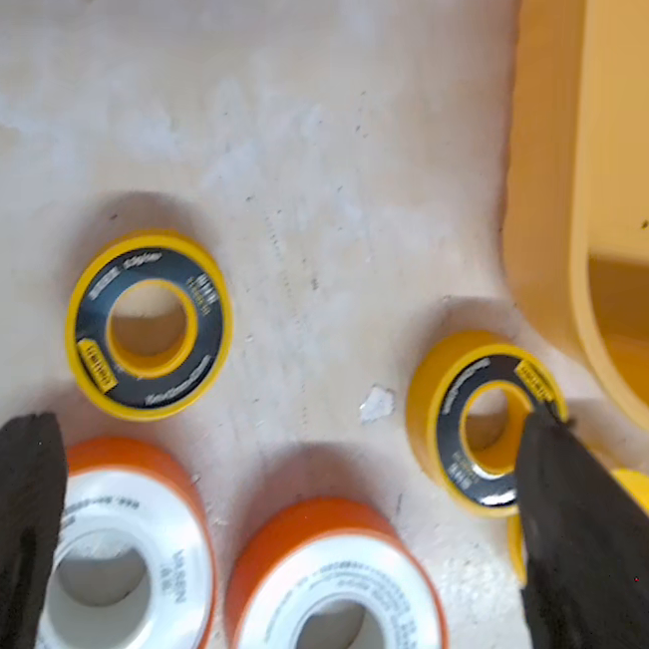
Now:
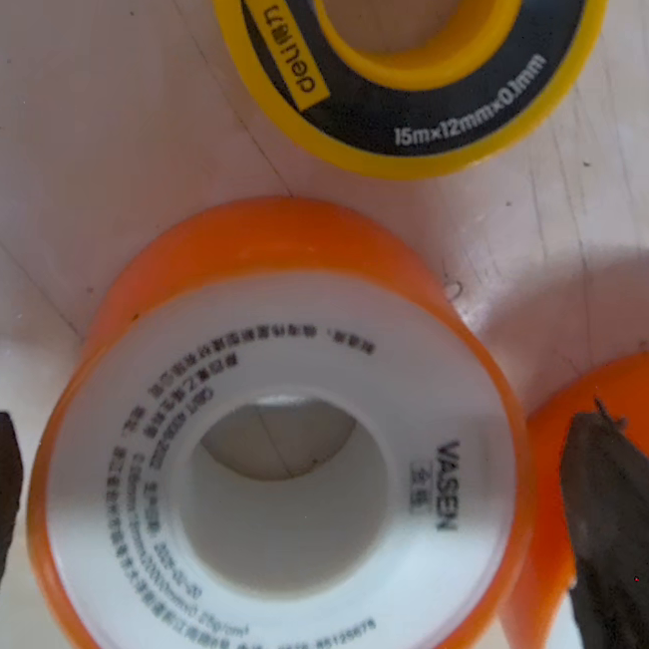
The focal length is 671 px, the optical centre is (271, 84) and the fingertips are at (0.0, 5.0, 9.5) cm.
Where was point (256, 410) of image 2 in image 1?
[94, 563]
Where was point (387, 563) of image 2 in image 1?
[152, 626]
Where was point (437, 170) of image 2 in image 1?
[166, 415]
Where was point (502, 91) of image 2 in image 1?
[193, 373]
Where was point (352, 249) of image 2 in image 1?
[129, 457]
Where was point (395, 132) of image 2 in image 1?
[146, 397]
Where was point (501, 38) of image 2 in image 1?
[189, 350]
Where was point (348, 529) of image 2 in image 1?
[133, 613]
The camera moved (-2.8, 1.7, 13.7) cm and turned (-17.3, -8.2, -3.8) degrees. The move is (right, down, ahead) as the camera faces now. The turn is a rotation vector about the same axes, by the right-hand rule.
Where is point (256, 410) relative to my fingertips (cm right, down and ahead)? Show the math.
In image 1: (94, 563)
Lens distortion: small, but non-square pixels can throw off triangulation
Estimated depth ≈ 11.5 cm
Right of the camera ≈ -0.3 cm
Down from the camera ≈ 5.3 cm
From the fingertips = (right, down, depth) − fingertips = (-0.3, 5.3, 11.5) − (0.0, 5.0, 9.5) = (-0.3, 0.3, 2.0) cm
Between the fingers? no
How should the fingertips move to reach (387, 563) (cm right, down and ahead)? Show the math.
In image 1: (152, 626)
Lens distortion: small, but non-square pixels can throw off triangulation
Estimated depth ≈ 9.4 cm
Right of the camera ≈ 1.6 cm
Down from the camera ≈ 6.3 cm
From the fingertips = (right, down, depth) − fingertips = (1.6, 6.3, 9.4) − (0.0, 5.0, 9.5) = (1.6, 1.3, -0.1) cm
Between the fingers? maybe
